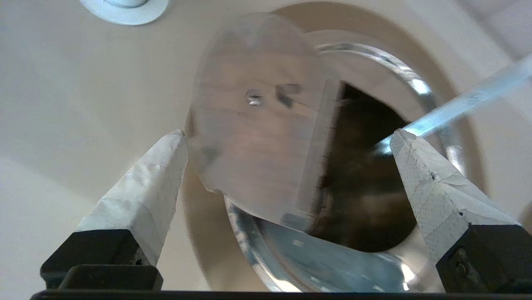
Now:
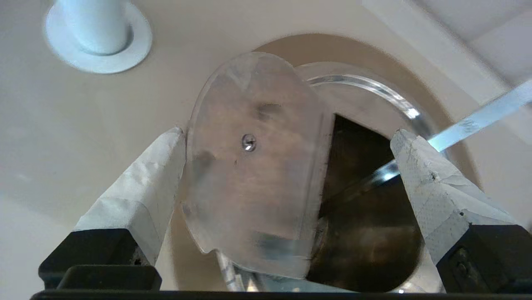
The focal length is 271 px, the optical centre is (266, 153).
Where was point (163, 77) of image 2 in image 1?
[181, 32]
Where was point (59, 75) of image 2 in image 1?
[85, 23]
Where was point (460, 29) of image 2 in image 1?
[473, 2]
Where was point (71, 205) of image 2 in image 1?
[97, 142]
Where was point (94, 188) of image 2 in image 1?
[117, 129]
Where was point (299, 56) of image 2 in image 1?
[311, 21]
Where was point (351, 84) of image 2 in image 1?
[359, 54]
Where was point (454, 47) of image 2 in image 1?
[465, 21]
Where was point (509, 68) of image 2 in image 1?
[519, 45]
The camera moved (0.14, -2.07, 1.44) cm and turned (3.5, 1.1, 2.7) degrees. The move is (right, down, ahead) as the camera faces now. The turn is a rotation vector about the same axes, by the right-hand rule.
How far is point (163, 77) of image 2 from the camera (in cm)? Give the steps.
In image 1: (181, 32)
Lens distortion: small
Corrected for the turn = (181, 32) rotated by (-3.5, -1.1, -2.7) degrees = (172, 55)
Parallax in y = 55 − 77 = -22 px
Pixels from centre = 55 − 153 = -98 px
Depth = (focal length × move down − pixels from centre × move ahead) ÷ parallax = (271 × (-2.07) − (-98) × 1.44) ÷ (-22) = (-560.97 − (-141.12)) ÷ (-22) = -419.85 ÷ (-22) = 19.1 cm
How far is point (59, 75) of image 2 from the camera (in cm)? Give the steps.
In image 1: (85, 23)
Lens distortion: small
Corrected for the turn = (85, 23) rotated by (-3.5, -1.1, -2.7) degrees = (77, 50)
Parallax in y = 50 − 75 = -25 px
Pixels from centre = 50 − 153 = -103 px
Depth = (focal length × move down − pixels from centre × move ahead) ÷ parallax = (271 × (-2.07) − (-103) × 1.44) ÷ (-25) = (-560.97 − (-148.32)) ÷ (-25) = -412.65 ÷ (-25) = 16.5 cm
